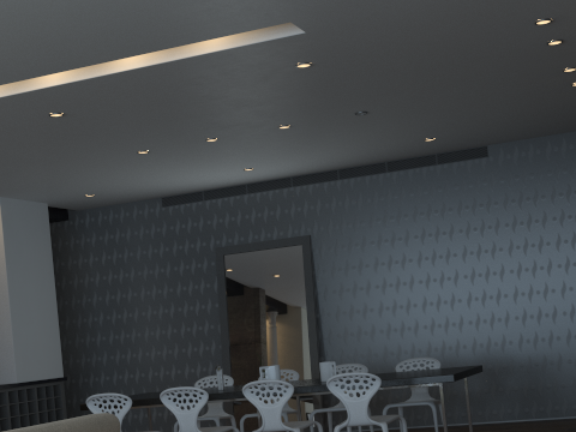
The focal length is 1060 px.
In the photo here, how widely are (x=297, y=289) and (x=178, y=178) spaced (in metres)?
1.90

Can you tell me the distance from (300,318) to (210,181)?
187 centimetres

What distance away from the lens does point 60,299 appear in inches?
530

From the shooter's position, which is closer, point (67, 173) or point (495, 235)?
point (67, 173)

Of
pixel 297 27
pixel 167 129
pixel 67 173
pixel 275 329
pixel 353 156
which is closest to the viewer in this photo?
pixel 297 27

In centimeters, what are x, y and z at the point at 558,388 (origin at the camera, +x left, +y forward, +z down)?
(-286, 1121, 182)

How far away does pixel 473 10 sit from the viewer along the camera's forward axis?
21.5 feet

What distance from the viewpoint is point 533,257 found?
11.4m

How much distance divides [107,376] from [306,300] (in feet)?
9.34

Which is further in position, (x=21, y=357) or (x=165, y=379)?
(x=165, y=379)

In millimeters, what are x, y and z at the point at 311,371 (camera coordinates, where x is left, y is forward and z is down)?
(-266, 12016, 1768)

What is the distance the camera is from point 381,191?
1206 centimetres

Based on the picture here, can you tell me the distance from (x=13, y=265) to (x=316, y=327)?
136 inches

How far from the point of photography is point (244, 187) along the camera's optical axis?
12665mm

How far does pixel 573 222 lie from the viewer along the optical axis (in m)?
11.3

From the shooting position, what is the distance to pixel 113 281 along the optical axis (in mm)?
13203

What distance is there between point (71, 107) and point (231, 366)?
5.23 metres

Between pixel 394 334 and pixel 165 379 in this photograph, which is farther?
pixel 165 379

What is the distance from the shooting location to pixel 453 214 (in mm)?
11753

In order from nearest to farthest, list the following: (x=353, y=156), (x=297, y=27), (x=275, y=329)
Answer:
(x=297, y=27)
(x=353, y=156)
(x=275, y=329)

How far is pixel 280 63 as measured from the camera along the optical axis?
24.0ft

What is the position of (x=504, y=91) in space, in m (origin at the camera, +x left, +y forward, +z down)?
(-1.80, 9.00, -1.02)

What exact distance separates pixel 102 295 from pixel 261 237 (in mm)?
2251
